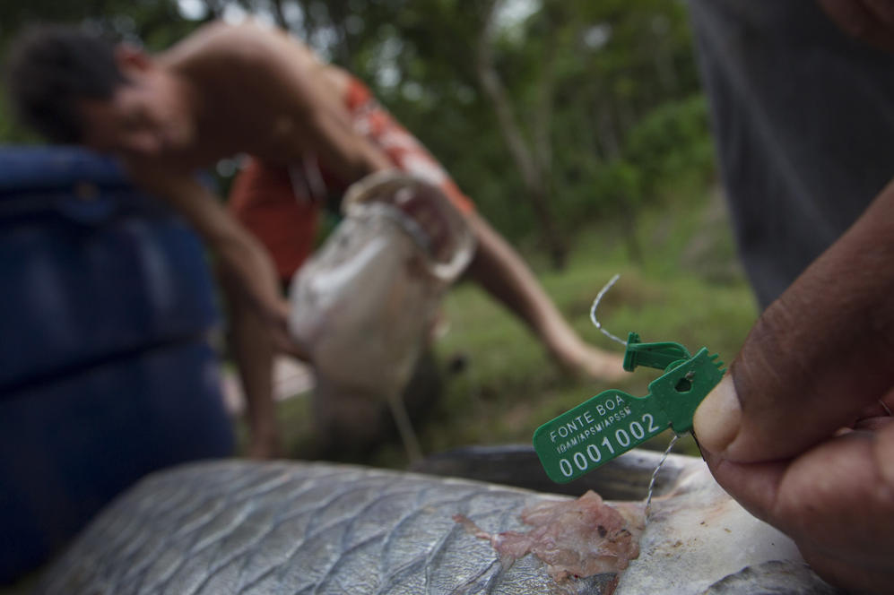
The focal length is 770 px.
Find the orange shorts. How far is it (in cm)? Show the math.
Pixel: (294, 199)
Endpoints: (244, 224), (416, 140)
Size in the image = √((416 - 244)² + (224 - 140)²) = 191 px
Physical size ≈ 38.0 cm
Distance = focal length × physical size / size in the image = 770 × 38.0 / 191 = 153.2 cm
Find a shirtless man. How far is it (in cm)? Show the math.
Pixel: (251, 122)
Endpoints: (31, 32), (619, 373)
Size in the image = √((619 - 31)² + (373 - 32)²) = 680 px
Physical size ≈ 109.0 cm
Distance = focal length × physical size / size in the image = 770 × 109.0 / 680 = 123.4 cm
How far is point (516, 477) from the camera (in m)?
0.584
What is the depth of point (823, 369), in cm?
43.0
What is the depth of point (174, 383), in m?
1.318
